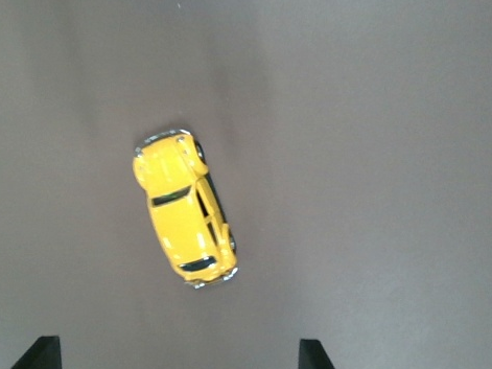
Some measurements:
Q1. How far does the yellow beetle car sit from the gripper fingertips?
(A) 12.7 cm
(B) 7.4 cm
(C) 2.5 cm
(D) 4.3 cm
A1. A

